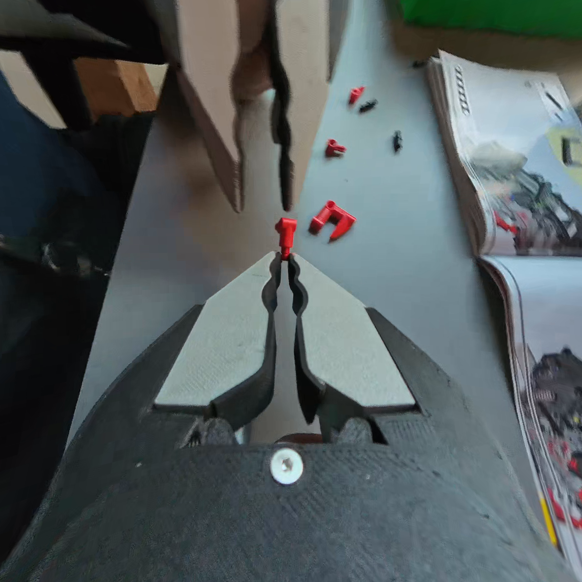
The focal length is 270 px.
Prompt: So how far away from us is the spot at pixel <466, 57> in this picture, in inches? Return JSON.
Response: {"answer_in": 10.1}

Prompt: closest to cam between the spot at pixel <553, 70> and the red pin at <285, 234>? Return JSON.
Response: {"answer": "red pin at <285, 234>"}

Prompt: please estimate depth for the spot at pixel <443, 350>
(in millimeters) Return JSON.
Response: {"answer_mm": 165}

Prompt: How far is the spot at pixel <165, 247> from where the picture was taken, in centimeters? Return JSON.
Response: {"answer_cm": 17.1}

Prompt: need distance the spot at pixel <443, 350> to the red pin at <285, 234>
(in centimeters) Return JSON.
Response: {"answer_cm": 11.6}

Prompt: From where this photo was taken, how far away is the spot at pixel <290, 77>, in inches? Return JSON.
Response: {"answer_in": 4.9}

